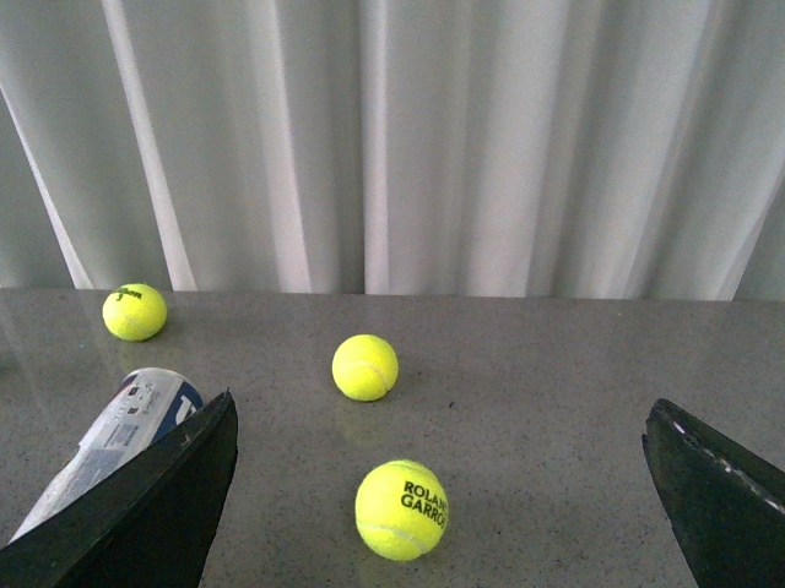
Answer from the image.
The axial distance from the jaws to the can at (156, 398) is 0.232m.
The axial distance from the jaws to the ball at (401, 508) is 0.141m.
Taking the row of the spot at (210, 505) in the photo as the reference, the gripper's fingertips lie above it.
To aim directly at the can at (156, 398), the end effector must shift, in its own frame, down.
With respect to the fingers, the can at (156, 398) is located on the left.
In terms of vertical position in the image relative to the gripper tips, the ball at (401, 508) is further down.
